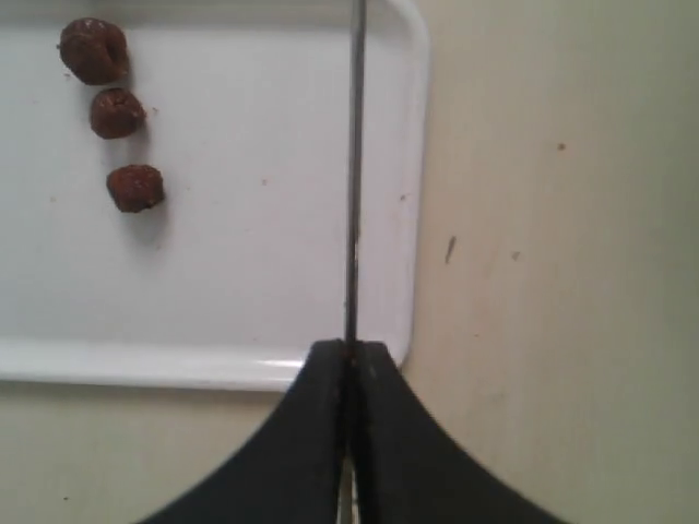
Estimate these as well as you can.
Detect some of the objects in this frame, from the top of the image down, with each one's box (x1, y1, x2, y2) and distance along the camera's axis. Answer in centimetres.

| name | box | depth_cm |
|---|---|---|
| white tray | [0, 0, 428, 390] | 27.3 |
| dried reddish-brown berry | [59, 17, 129, 85] | 24.3 |
| dried reddish-brown berry | [90, 87, 145, 139] | 24.6 |
| dried reddish-brown berry | [107, 165, 165, 213] | 24.7 |

